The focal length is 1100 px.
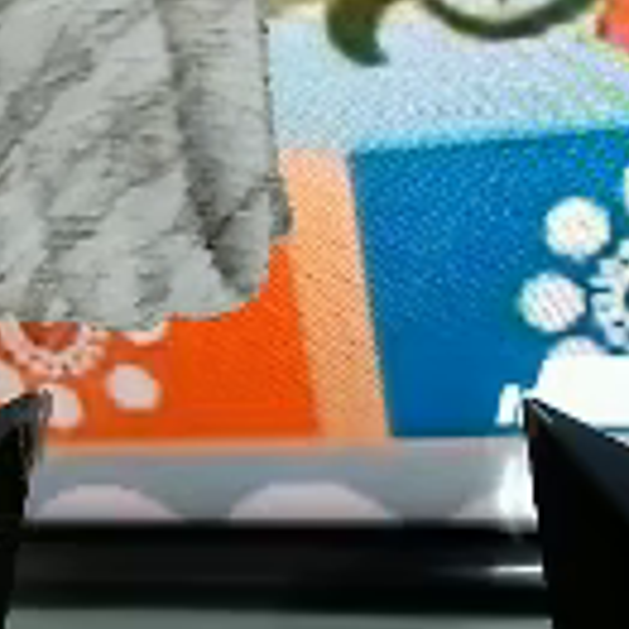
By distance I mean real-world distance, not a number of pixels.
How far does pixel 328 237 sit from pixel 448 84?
45mm

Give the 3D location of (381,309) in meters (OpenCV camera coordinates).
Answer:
(0.016, -0.001, 0.259)

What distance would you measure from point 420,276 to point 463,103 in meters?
0.041

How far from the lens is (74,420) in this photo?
0.287 metres

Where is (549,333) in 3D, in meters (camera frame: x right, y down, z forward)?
(0.054, 0.004, 0.254)

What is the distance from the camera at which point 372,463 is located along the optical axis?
27.7cm

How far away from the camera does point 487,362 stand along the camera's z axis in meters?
0.260

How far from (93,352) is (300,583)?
8.2 centimetres

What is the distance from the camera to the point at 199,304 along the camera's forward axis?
26.5cm

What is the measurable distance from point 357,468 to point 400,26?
11.0cm

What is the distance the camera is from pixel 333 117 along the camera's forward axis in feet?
0.790

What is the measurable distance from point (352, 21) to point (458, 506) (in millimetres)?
123

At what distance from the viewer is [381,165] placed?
0.244 meters

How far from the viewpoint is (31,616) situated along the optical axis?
313mm

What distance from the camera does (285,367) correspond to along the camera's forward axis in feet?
0.884

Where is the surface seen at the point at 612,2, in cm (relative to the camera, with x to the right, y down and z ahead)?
(5.9, -6.2, 22.0)

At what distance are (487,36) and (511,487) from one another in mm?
110

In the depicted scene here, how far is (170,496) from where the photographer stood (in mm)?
293
